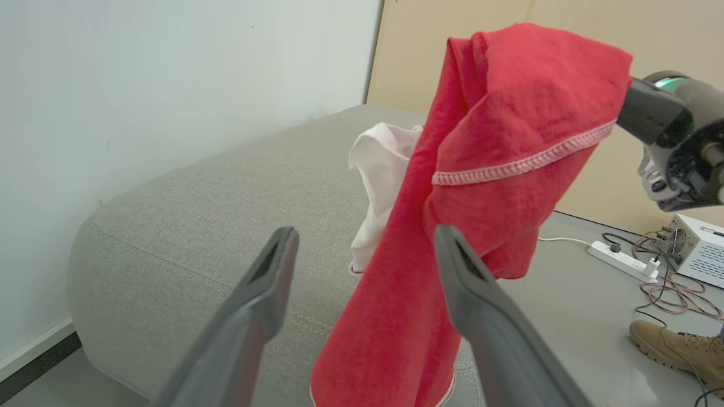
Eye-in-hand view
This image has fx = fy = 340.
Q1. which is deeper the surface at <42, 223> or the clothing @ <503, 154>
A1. The surface at <42, 223> is deeper.

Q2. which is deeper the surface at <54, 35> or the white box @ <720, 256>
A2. The white box @ <720, 256> is deeper.

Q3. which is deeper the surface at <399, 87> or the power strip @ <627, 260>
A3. The surface at <399, 87> is deeper.

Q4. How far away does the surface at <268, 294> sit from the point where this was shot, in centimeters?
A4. 7.8 cm, roughly.

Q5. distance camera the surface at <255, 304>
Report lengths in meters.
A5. Close to 0.075 m.

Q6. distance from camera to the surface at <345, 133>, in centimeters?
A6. Somewhere near 76.5 cm.

